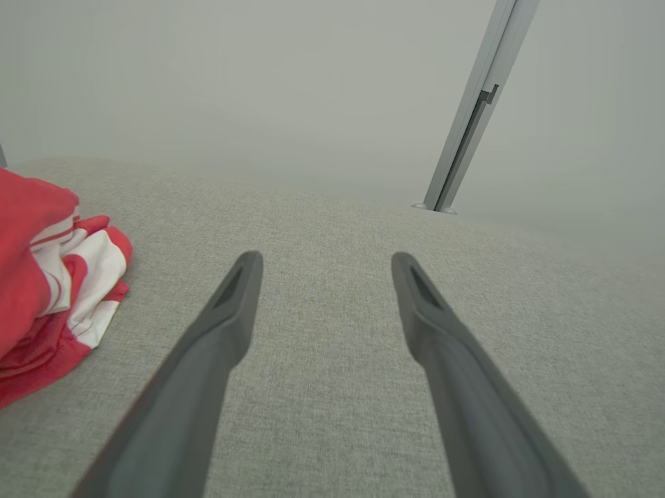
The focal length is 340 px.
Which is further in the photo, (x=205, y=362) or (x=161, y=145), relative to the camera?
(x=161, y=145)

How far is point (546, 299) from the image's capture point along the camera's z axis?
0.309 metres

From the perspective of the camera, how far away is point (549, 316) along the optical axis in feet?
0.942

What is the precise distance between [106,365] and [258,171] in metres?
0.577

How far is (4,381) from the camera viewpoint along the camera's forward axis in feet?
0.552

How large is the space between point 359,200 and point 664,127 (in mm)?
665

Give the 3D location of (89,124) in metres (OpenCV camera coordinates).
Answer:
(-0.499, -0.256, 0.680)

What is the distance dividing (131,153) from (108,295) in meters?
0.609

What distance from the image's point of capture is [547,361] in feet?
0.807

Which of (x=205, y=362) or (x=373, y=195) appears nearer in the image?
(x=205, y=362)

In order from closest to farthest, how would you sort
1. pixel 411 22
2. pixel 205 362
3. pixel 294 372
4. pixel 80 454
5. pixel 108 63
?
1. pixel 205 362
2. pixel 80 454
3. pixel 294 372
4. pixel 411 22
5. pixel 108 63

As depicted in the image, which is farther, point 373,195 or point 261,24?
point 373,195

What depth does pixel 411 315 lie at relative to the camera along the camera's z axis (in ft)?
0.272

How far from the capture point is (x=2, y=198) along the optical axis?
0.573 ft

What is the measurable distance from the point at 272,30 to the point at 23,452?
24.89 inches

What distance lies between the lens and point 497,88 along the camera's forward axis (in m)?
0.607

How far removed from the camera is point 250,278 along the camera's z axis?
0.305ft

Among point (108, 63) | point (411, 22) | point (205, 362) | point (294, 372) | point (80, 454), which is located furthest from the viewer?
point (108, 63)

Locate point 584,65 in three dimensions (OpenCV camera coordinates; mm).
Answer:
(449, -328, 572)

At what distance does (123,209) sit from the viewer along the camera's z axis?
321mm

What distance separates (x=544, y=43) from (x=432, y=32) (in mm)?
197

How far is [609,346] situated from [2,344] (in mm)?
389

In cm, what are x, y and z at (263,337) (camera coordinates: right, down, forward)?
(-4.5, 5.8, 22.4)
